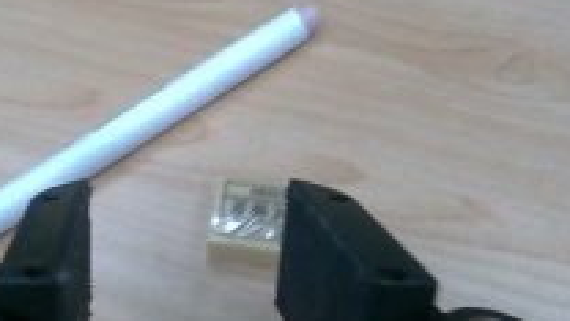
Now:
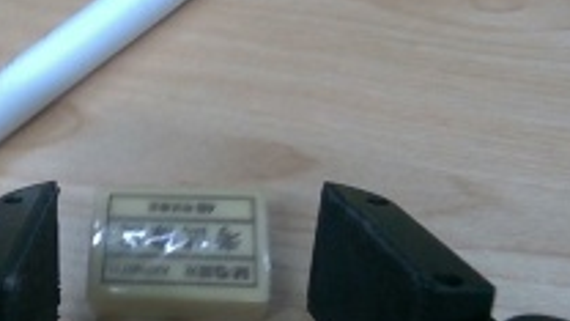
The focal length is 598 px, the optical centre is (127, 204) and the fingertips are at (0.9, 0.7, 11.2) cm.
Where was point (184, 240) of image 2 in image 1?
[271, 214]
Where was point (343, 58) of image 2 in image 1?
[394, 106]
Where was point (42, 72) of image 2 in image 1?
[177, 99]
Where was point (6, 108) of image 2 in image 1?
[151, 121]
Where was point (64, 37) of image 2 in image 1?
[195, 75]
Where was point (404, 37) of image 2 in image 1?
[441, 95]
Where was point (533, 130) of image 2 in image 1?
[524, 169]
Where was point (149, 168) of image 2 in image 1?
[249, 167]
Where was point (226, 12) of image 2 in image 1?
[313, 64]
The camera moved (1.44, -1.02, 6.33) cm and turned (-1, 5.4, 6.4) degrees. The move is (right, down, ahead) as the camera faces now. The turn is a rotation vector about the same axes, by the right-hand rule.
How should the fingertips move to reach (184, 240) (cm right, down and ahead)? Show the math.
In image 1: (271, 214)
Lens distortion: small
Corrected for the turn = (271, 214) rotated by (1, -5.4, -6.4) degrees = (212, 191)
Shift in y = 191 - 240 = -49 px
Pixels from centre = 191 - 204 = -13 px
Depth = (focal length * move down - pixels from centre * move ahead) / shift = (598 * (-1.02) - (-13) * 6.33) / (-49) = (-609.96 - (-82.29)) / (-49) = -527.67 / (-49) = 10.8 cm
Right of the camera = (x - centre x) * depth / focal length = (184 - 127) * 10.8 / 598 = 1.0 cm
Down from the camera = (y - centre y) * depth / focal length = (240 - 204) * 10.8 / 598 = 0.7 cm
From the fingertips = (right, down, depth) - fingertips = (1.0, 0.7, 10.8) - (0.9, 0.7, 11.2) = (0.1, 0.0, -0.4) cm
Would the fingertips close on that exact spot? yes
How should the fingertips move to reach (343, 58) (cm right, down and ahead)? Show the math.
In image 1: (394, 106)
Lens distortion: small
Corrected for the turn = (394, 106) rotated by (1, -5.4, -6.4) degrees = (317, 74)
Shift in x = 317 - 343 = -26 px
Pixels from centre = 317 - 127 = 190 px
Depth = (focal length * move right - pixels from centre * move ahead) / shift = (598 * 1.44 - 190 * 6.33) / (-26) = (861.12 - 1202.7) / (-26) = -341.58 / (-26) = 13.1 cm
Right of the camera = (x - centre x) * depth / focal length = (343 - 127) * 13.1 / 598 = 4.7 cm
Down from the camera = (y - centre y) * depth / focal length = (58 - 204) * 13.1 / 598 = -3.2 cm
From the fingertips = (right, down, depth) - fingertips = (4.7, -3.2, 13.1) - (0.9, 0.7, 11.2) = (3.8, -3.9, 1.9) cm
Would the fingertips close on that exact spot? no
